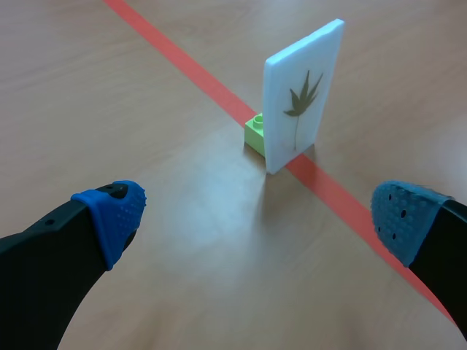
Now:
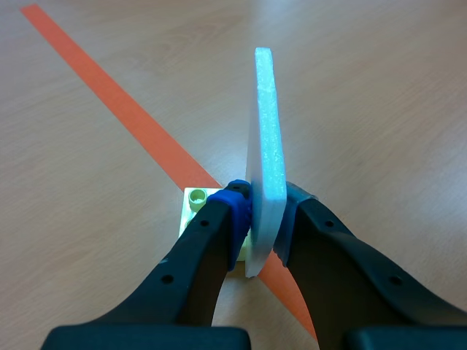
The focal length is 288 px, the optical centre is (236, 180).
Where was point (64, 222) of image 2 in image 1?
[151, 138]
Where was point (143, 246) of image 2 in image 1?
[212, 154]
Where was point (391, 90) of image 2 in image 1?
[391, 64]
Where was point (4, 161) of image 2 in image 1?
[96, 96]
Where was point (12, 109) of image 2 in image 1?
[93, 60]
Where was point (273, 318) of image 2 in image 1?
[306, 199]
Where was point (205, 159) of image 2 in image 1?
[252, 102]
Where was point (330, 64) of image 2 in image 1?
[345, 42]
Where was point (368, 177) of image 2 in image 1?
[371, 120]
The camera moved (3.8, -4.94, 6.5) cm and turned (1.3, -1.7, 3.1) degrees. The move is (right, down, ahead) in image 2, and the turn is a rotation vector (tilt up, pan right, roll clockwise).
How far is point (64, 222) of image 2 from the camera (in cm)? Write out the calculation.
Match in image 1: (151, 138)
Lens distortion: small
Without the rotation = (151, 138) rotated by (-1.3, 1.7, -3.1) degrees = (158, 149)
Shift in x = 158 − 64 = 94 px
Pixels from centre = 158 − 236 = -78 px
Depth = (focal length × move right − pixels from centre × move ahead) ÷ shift = (288 × 3.8 − (-78) × 6.5) ÷ 94 = (1094.4 − (-507)) ÷ 94 = 1601.4 ÷ 94 = 17.0 cm
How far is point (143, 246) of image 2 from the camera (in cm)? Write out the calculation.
Match in image 1: (212, 154)
Lens distortion: small
Without the rotation = (212, 154) rotated by (-1.3, 1.7, -3.1) degrees = (219, 162)
Shift in y = 162 − 246 = -84 px
Pixels from centre = 162 − 180 = -18 px
Depth = (focal length × move down − pixels from centre × move ahead) ÷ shift = (288 × (-4.94) − (-18) × 6.5) ÷ (-84) = (-1422.72 − (-117)) ÷ (-84) = -1305.72 ÷ (-84) = 15.5 cm
